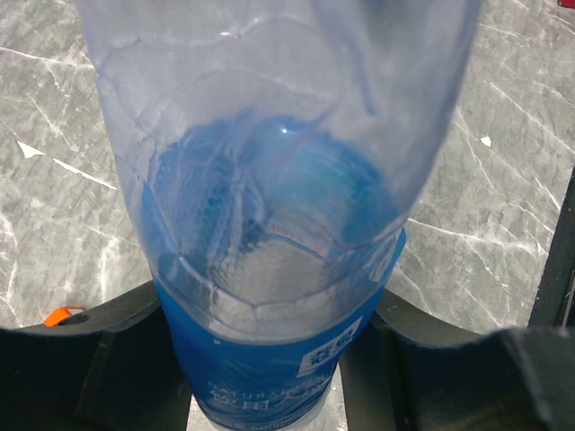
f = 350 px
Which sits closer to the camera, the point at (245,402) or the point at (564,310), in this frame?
point at (245,402)
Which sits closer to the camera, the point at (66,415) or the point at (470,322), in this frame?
point at (66,415)
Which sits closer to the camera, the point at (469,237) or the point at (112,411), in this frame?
point at (112,411)
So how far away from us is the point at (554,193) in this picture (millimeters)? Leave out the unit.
282
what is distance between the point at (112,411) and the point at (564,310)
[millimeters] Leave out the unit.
315
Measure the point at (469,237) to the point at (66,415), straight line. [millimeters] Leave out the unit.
281
